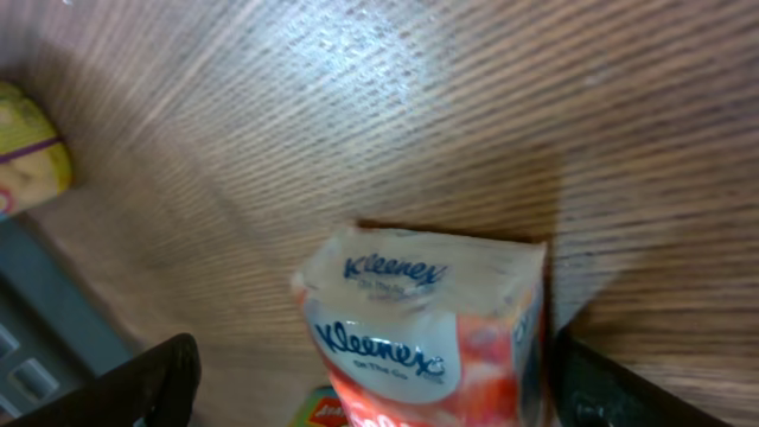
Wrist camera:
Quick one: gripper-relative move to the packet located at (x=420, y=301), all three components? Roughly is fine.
0 inches to the right, 1 inch up and 0 inches back to get there.
